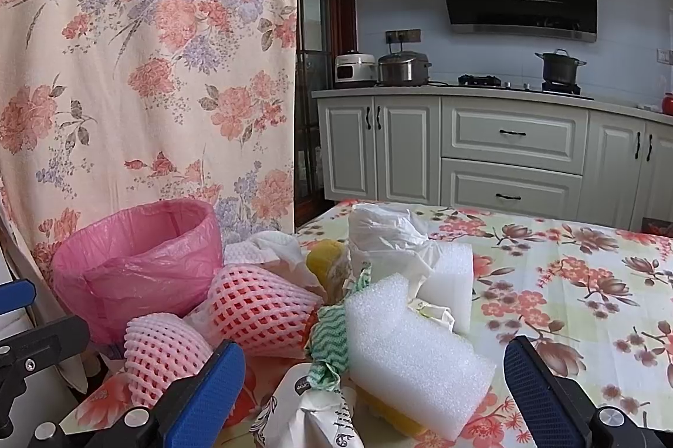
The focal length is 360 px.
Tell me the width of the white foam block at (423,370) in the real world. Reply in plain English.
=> 6.0 cm or so.
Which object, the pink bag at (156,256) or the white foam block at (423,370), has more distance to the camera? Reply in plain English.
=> It's the pink bag.
